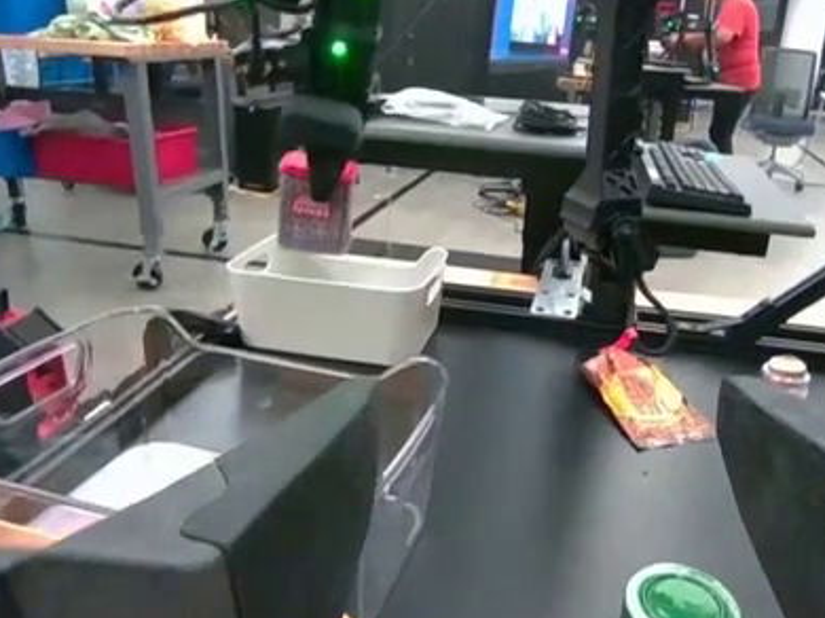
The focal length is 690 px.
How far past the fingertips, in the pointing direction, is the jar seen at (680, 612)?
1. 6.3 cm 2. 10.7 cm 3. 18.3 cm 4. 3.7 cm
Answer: 2. 10.7 cm
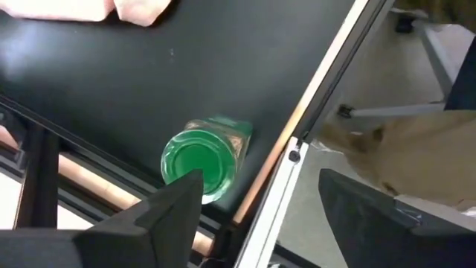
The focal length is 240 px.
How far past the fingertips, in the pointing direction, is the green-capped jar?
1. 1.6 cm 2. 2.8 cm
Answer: 2. 2.8 cm
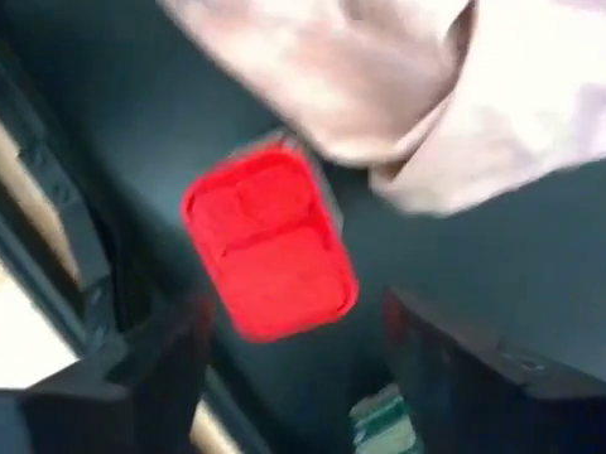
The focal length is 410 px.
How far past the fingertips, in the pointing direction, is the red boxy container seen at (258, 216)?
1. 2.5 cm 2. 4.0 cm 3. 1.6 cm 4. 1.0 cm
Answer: 2. 4.0 cm
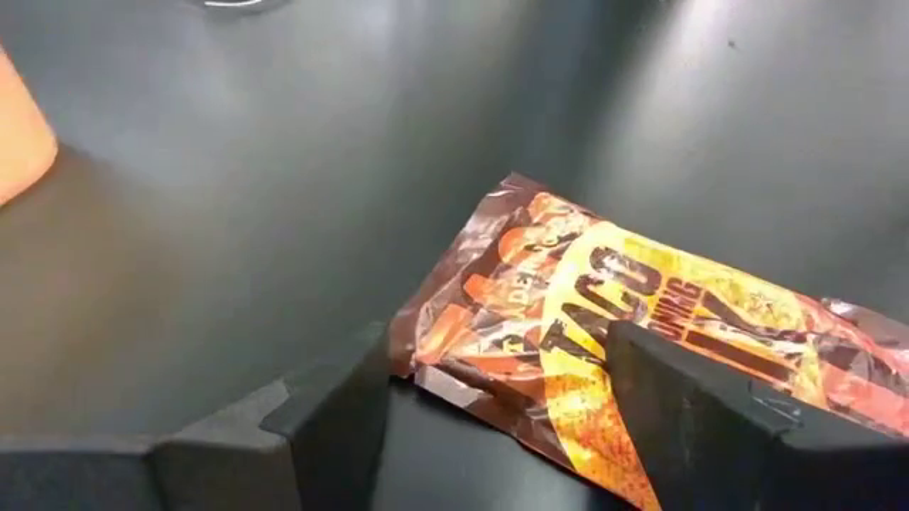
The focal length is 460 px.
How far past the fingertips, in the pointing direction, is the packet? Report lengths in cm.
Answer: 1.4 cm
